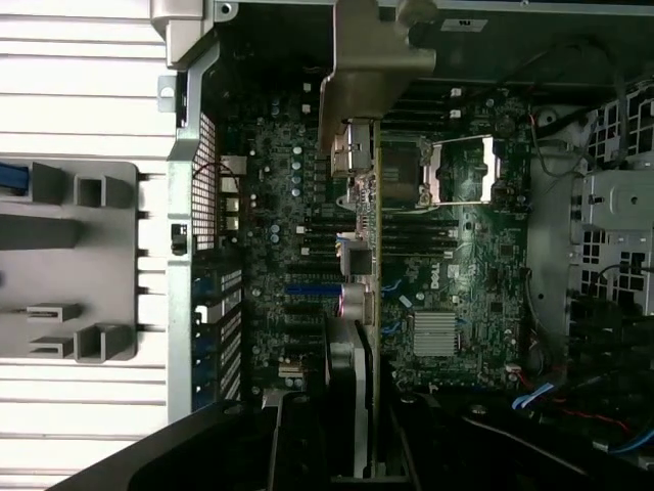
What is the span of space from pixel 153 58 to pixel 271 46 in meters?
0.158

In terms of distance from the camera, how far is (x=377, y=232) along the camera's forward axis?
12.9 centimetres

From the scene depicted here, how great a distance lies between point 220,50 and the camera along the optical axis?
0.879 feet

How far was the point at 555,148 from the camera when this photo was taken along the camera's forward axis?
1.365 ft

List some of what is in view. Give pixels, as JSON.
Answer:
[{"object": "gpu", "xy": [368, 247]}]

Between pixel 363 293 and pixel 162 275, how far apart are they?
1.104ft

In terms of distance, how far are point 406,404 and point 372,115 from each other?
8.5 cm

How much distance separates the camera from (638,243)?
1.129ft

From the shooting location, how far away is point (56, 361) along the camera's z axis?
1.396ft

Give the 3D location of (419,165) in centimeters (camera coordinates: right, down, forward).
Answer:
(9.3, -8.5, 39.9)

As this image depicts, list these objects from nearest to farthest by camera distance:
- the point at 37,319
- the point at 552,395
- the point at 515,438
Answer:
1. the point at 515,438
2. the point at 552,395
3. the point at 37,319

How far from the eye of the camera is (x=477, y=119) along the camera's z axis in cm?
40.0

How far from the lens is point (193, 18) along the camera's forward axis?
25.0 cm

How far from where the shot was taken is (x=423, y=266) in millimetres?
405

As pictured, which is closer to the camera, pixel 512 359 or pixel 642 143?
pixel 642 143

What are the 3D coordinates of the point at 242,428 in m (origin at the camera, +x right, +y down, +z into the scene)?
(-0.020, 0.043, 0.096)

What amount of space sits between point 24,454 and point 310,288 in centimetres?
35.9
